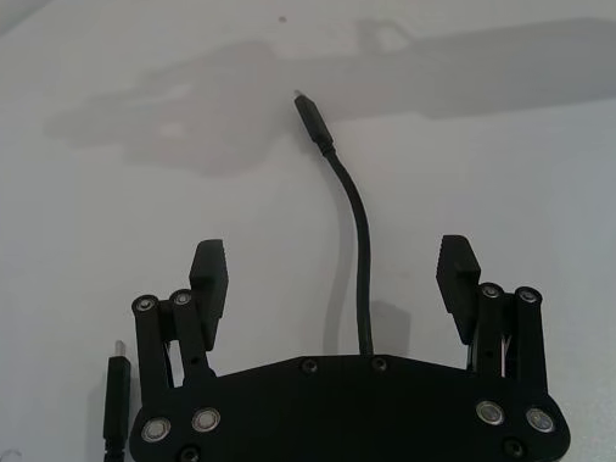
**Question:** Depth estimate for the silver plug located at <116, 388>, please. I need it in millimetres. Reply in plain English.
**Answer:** The silver plug located at <116, 388> sits 199 millimeters from the camera.

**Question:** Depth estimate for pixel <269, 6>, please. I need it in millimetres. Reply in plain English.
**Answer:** Pixel <269, 6> sits 337 millimeters from the camera.

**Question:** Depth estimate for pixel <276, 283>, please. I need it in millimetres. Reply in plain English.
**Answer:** Pixel <276, 283> sits 230 millimeters from the camera.

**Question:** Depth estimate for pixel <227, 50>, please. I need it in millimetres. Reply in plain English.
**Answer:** Pixel <227, 50> sits 320 millimeters from the camera.

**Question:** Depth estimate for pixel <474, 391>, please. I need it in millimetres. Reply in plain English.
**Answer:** Pixel <474, 391> sits 108 millimeters from the camera.

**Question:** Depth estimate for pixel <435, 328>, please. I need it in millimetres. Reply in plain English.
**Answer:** Pixel <435, 328> sits 202 millimeters from the camera.

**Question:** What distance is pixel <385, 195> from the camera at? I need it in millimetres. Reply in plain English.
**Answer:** Relative to the camera, pixel <385, 195> sits at a depth of 241 millimeters.

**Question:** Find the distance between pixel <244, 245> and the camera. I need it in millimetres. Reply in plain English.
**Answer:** From the look of it, pixel <244, 245> is 245 millimeters from the camera.

